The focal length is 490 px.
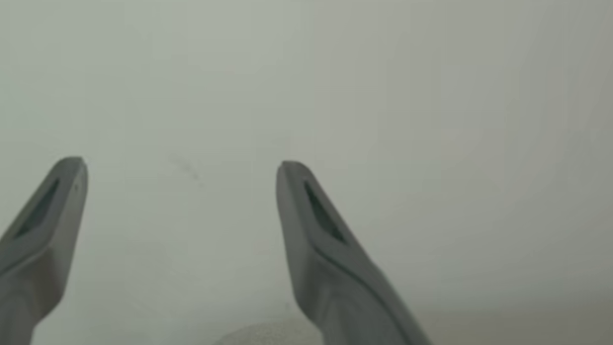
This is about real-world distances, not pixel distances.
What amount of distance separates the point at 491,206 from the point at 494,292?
122 mm

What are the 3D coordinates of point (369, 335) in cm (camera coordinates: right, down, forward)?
(0.8, 2.4, 7.5)

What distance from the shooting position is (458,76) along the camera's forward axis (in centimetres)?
57.3

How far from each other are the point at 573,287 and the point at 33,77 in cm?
71.3

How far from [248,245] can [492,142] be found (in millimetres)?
304

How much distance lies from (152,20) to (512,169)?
0.448m

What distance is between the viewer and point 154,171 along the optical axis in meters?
0.515

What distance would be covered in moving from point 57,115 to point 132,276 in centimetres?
21.1

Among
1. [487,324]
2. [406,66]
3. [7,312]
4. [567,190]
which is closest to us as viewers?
[7,312]

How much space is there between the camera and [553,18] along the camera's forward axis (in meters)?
0.578

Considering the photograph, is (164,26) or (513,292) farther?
(513,292)

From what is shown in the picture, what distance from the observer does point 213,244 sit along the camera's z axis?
564mm

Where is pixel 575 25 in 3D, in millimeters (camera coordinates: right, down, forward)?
(285, -161, 587)

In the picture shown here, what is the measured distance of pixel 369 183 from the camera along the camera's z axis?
591mm

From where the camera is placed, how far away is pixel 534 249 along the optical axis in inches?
26.70

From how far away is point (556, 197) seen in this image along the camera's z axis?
0.658 meters

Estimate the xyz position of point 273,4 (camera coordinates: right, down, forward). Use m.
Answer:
(-0.034, -0.173, 0.493)

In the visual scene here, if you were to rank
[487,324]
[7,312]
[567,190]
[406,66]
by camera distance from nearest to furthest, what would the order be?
1. [7,312]
2. [487,324]
3. [406,66]
4. [567,190]

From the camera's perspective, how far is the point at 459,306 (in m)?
0.678

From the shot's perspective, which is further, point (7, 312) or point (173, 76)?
point (173, 76)

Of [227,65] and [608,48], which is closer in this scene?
[227,65]

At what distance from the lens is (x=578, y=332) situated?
467mm

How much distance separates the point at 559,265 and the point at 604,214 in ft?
0.269
